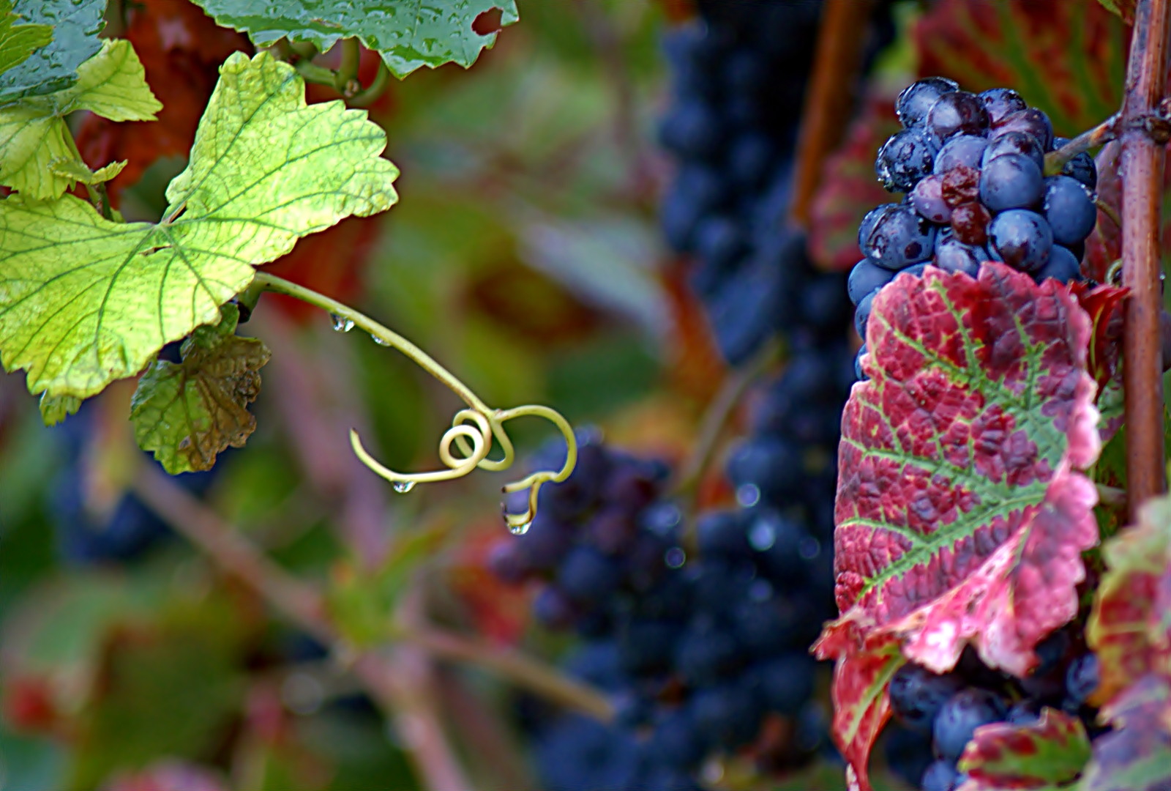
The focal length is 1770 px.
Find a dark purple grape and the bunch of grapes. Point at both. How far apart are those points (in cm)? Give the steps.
Dark purple grape: at (896, 237), depth ≈ 35.3 cm
Bunch of grapes: at (973, 192), depth ≈ 34.4 cm
Gap across the image ≈ 1.6 cm
Depth gap = 35.3 − 34.4 = 0.9 cm
Distance = √(gap across the image² + depth gap²) = √(1.6² + 0.9²) = 1.8 cm
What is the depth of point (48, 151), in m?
0.358
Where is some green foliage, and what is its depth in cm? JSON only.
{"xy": [200, 398], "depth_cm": 35.8}
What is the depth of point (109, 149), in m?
0.420
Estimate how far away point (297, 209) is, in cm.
34.2
